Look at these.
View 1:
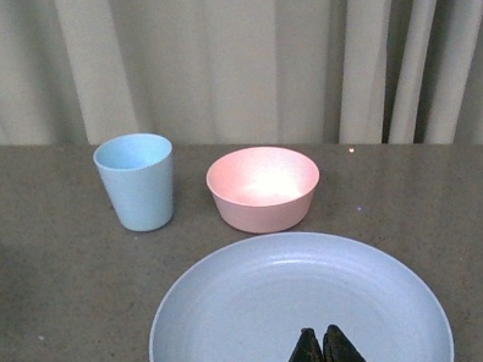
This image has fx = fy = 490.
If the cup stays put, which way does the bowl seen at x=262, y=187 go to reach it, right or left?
left
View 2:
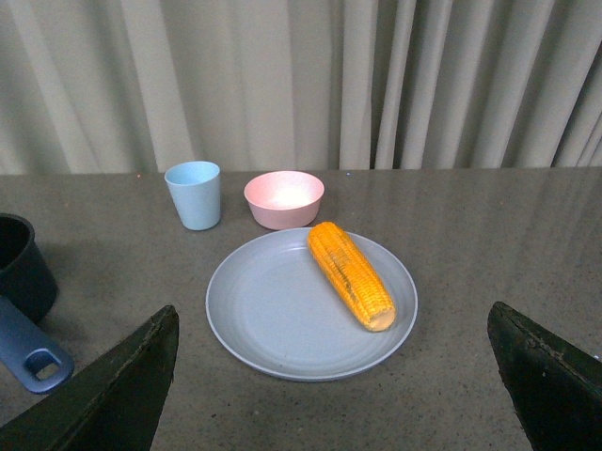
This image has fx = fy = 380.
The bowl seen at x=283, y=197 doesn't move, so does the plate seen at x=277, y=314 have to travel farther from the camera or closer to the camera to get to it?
farther
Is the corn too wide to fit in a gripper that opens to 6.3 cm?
No
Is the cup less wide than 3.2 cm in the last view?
No
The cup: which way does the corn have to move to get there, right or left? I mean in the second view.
left
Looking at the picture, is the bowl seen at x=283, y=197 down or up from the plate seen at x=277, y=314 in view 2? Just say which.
up
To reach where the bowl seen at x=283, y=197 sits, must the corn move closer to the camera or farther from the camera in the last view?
farther
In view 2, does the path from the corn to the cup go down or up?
up
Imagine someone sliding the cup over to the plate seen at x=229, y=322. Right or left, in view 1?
right
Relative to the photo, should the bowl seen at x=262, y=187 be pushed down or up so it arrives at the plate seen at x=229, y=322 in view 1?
down
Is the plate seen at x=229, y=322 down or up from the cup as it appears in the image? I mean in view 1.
down
